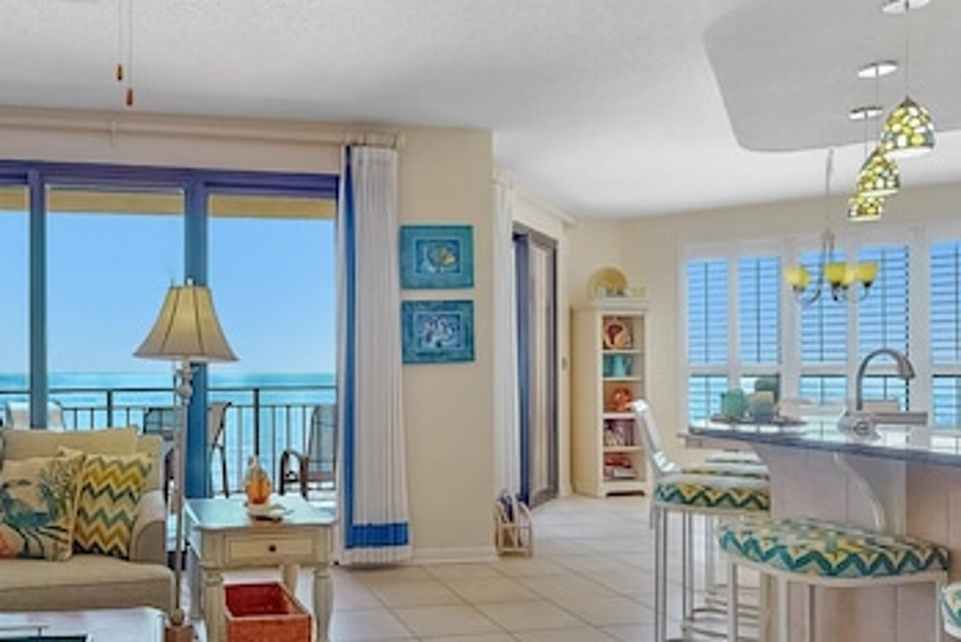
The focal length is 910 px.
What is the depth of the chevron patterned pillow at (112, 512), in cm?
340.8
